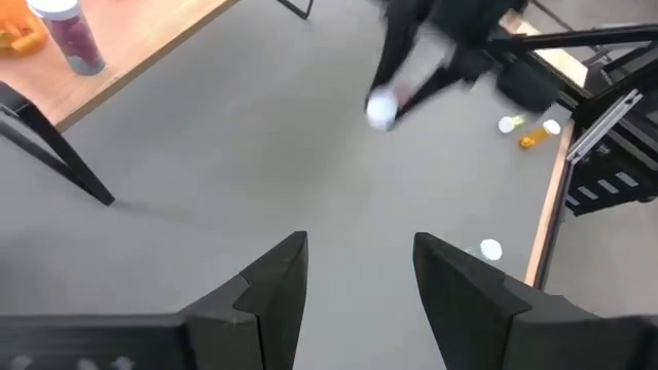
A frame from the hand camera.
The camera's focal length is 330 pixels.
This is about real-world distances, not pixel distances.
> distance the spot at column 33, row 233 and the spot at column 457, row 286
41.1cm.
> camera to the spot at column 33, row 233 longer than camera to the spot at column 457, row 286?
Yep.
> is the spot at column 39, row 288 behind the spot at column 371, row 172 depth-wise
Nope.
